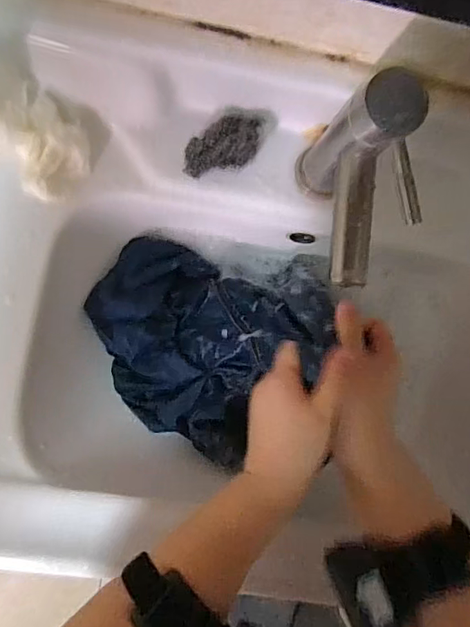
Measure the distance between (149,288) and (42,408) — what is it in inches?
6.26

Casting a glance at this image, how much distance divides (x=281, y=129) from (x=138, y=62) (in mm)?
147

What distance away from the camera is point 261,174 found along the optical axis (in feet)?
1.584

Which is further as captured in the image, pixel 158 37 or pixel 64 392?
pixel 64 392

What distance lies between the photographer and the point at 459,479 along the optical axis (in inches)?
21.19

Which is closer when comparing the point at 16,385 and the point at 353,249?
the point at 353,249

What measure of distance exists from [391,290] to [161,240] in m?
0.273

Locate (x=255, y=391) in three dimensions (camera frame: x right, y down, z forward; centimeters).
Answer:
(1.6, 6.2, 38.9)

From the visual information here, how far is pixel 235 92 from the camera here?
0.441 meters

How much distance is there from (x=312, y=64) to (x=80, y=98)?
216mm

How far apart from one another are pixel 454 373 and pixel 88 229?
43.2 cm

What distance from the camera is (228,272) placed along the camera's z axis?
0.554 meters

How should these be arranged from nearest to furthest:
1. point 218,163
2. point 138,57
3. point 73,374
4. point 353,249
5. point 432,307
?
1. point 353,249
2. point 138,57
3. point 218,163
4. point 73,374
5. point 432,307

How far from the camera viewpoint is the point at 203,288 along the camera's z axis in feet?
1.721

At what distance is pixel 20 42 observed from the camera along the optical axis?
39.6cm

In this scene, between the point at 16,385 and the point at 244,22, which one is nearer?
the point at 244,22

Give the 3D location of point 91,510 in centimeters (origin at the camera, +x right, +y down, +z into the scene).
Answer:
(-13.2, 17.9, 45.4)

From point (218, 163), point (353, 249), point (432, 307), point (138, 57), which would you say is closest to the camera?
point (353, 249)

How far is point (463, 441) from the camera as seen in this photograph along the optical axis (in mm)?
541

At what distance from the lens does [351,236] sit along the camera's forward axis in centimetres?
36.4

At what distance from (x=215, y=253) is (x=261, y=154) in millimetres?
123

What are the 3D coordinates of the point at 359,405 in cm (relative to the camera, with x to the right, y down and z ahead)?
(9.7, 7.1, 37.6)

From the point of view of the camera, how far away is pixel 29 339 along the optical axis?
46.2 cm
